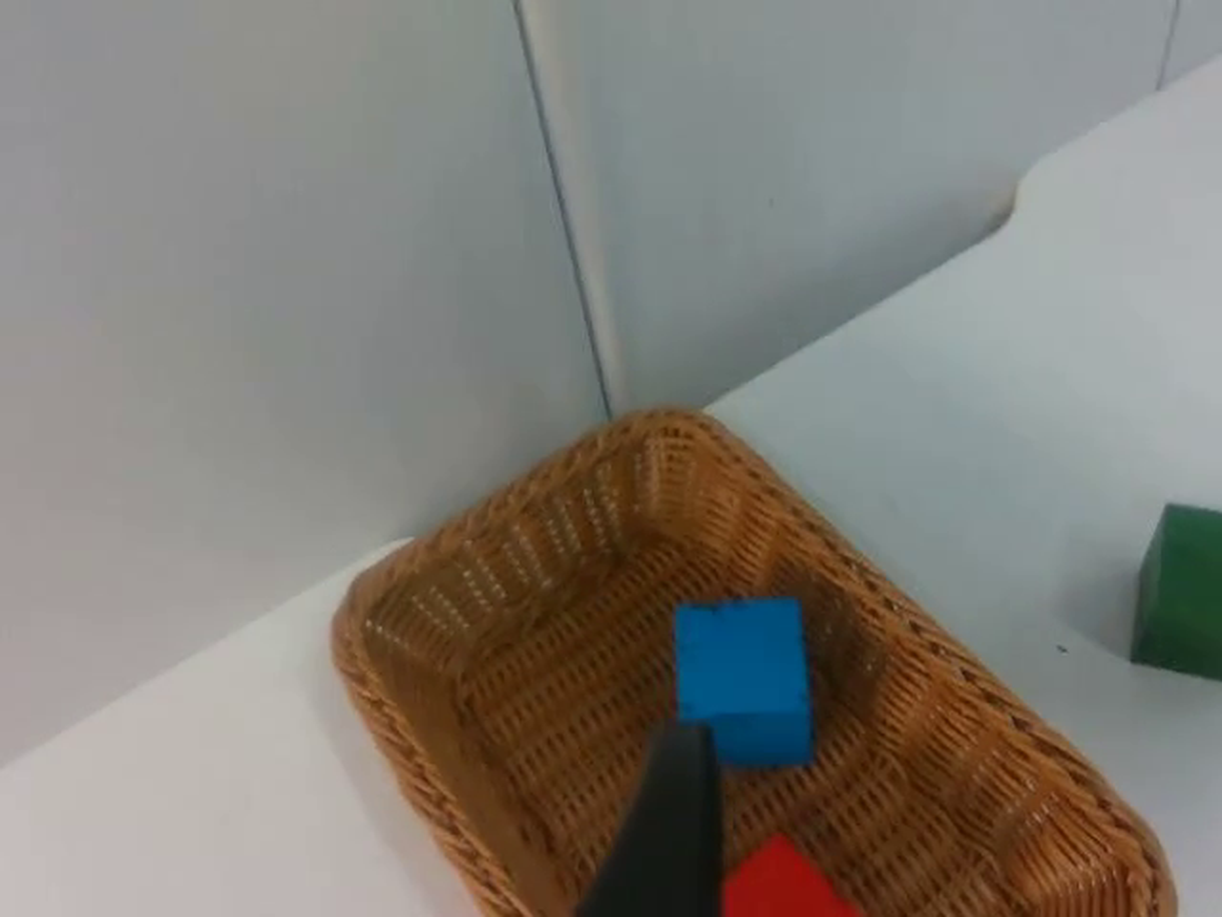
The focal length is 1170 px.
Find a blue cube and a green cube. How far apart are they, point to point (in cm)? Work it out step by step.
Blue cube: at (743, 677), depth ≈ 44.8 cm
Green cube: at (1184, 591), depth ≈ 45.8 cm
Gap in the image plane ≈ 17.5 cm
Depth gap = 45.8 - 44.8 = 1.0 cm
Distance = √(gap in the image plane² + depth gap²) = √(17.5² + 1.0²) = 17.5 cm
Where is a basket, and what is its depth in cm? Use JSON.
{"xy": [480, 633], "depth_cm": 52.9}
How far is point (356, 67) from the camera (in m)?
0.422
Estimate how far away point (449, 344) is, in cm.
53.2
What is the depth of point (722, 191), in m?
0.567
